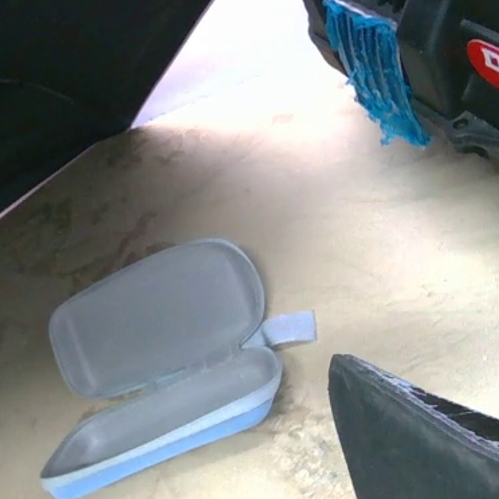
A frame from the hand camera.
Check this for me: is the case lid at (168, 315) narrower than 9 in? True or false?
True
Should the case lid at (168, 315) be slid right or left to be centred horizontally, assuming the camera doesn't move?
Right
